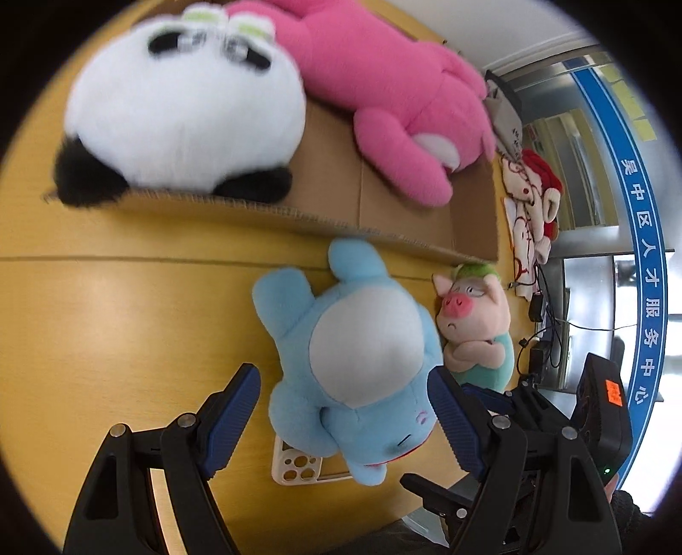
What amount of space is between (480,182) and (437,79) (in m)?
0.145

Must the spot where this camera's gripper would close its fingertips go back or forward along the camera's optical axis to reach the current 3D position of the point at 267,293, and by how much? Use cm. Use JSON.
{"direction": "forward", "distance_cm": 5.4}

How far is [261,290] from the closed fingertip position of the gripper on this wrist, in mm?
86

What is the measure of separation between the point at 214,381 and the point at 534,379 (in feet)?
2.168

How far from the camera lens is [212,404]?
0.079m

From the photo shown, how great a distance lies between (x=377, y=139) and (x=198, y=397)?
29.7cm

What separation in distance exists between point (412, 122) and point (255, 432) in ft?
1.148

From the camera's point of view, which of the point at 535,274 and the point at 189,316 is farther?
the point at 535,274

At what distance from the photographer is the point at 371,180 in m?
0.267

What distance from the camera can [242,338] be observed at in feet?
0.717

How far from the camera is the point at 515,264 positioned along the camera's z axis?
0.469 meters

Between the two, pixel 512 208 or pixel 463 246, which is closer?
pixel 463 246

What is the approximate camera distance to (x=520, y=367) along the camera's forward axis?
49.0cm

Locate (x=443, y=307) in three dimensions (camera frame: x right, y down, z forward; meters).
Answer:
(0.122, 0.023, 0.294)

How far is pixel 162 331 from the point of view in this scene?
18.4cm

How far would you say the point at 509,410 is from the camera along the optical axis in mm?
162

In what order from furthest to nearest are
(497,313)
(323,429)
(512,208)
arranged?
1. (512,208)
2. (497,313)
3. (323,429)

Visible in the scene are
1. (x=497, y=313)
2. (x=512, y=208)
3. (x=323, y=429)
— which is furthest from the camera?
(x=512, y=208)

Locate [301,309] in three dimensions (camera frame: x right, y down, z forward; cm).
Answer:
(-2.7, 1.5, 18.8)

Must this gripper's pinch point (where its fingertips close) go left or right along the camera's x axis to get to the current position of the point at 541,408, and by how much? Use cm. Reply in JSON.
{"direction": "right", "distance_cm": 15.9}

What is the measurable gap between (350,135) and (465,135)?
13.3 centimetres

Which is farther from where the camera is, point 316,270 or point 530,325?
point 530,325

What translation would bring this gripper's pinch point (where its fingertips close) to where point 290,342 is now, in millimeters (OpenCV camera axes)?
(-35, 4, 51)

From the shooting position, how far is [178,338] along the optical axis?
19.2 cm

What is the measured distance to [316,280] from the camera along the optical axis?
256mm

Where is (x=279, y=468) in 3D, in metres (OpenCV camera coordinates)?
(-0.060, 0.178, 0.210)

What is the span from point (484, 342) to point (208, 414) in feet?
0.911
